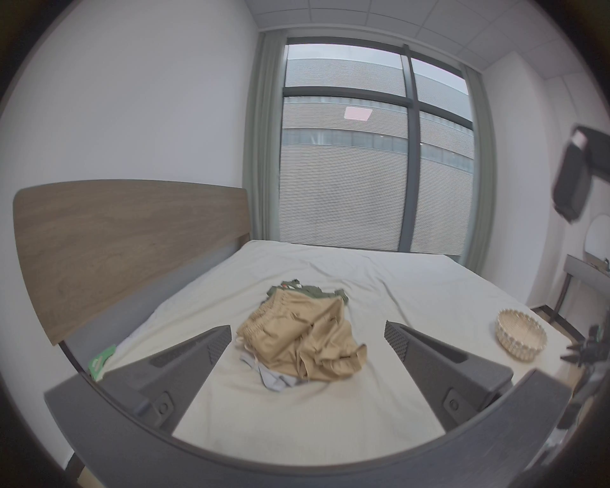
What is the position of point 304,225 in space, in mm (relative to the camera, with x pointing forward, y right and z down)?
(1800, -6, -209)

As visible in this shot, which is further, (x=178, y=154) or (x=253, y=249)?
(x=253, y=249)

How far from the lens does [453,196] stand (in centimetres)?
143.3

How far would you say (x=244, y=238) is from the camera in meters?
1.48

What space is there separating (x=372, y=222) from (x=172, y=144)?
1.80 m

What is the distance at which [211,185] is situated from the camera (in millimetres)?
907

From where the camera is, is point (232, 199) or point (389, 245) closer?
point (232, 199)

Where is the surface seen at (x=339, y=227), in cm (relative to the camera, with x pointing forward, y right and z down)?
(176.8, 38.3, -17.9)

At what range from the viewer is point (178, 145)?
2.057 feet

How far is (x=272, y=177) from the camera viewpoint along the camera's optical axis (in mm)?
1445

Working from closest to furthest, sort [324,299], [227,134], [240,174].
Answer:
1. [324,299]
2. [227,134]
3. [240,174]

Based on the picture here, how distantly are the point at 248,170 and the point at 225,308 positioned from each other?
1.30 meters

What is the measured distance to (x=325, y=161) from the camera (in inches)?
63.44

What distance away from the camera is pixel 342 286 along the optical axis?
0.79m

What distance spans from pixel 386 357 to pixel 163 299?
0.91 m

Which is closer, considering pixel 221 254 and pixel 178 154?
pixel 178 154

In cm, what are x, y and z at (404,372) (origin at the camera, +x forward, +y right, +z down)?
(33.1, 27.1, 35.1)

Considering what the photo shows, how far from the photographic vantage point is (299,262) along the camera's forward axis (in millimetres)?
1066

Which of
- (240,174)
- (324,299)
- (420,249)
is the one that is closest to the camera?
(324,299)

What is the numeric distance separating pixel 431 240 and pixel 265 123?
2149 mm

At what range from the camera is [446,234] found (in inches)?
60.86

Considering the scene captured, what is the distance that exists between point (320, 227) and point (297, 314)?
4.662ft

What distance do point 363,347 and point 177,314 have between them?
620 millimetres
